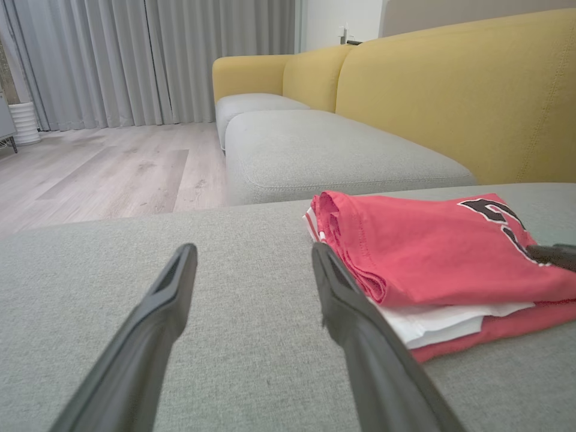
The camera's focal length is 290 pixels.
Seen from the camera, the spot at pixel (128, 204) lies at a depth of 1269 mm.
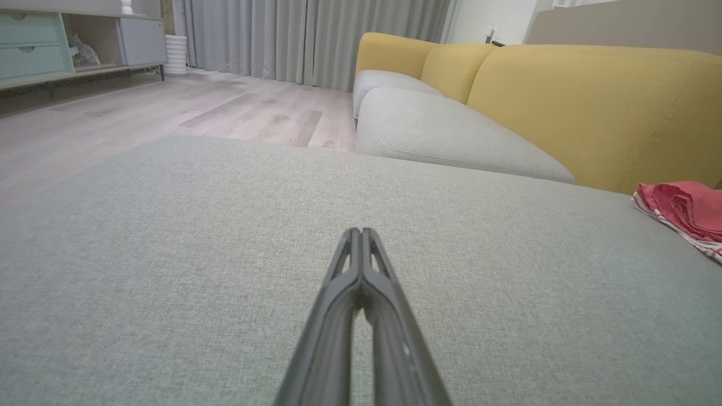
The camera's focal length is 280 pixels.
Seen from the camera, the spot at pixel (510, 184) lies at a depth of 425 mm.
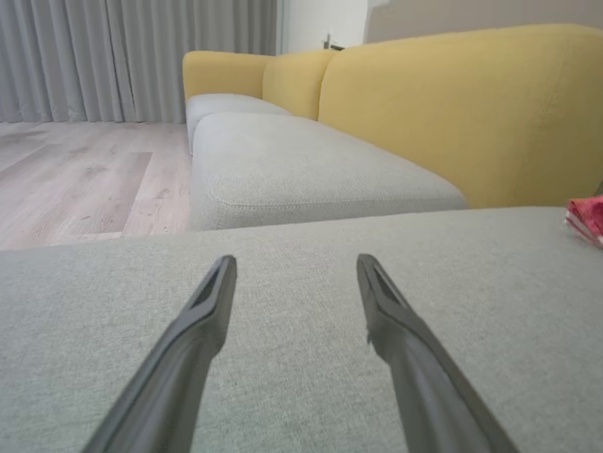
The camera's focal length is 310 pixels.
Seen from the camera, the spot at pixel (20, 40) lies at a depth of 2505 mm.
